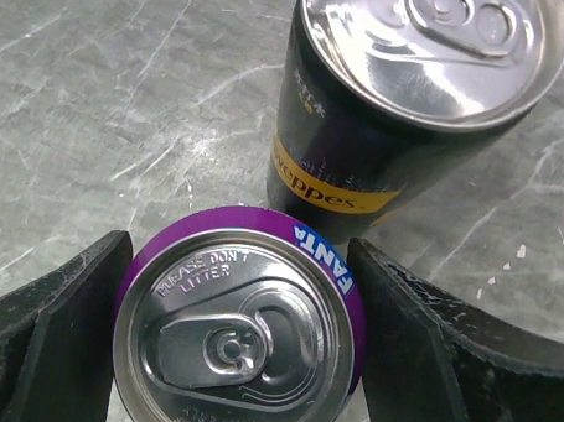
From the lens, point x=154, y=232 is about 9.0 inches away.
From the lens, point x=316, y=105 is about 4.3 inches away.
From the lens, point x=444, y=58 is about 3.7 inches away.
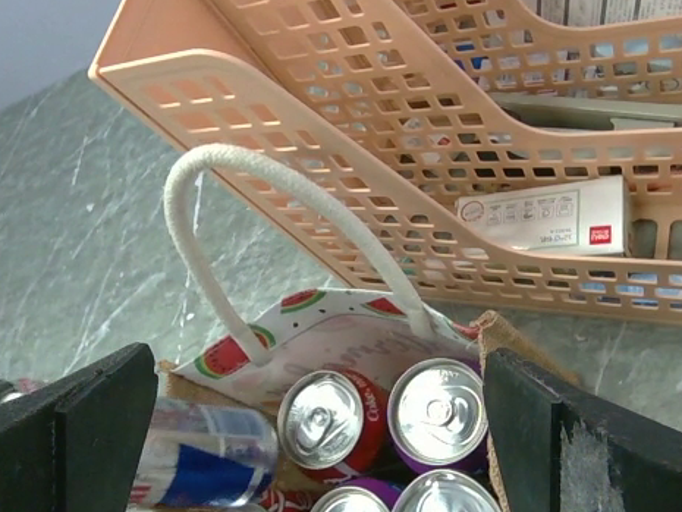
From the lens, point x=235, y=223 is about 22.9 inches away.
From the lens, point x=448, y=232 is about 13.5 inches away.
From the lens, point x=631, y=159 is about 13.9 inches away.
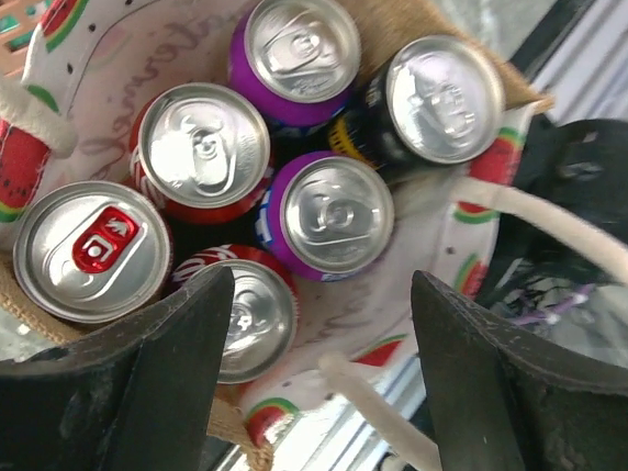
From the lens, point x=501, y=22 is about 14.1 inches away.
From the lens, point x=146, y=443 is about 3.2 inches away.
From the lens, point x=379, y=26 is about 7.9 inches away.
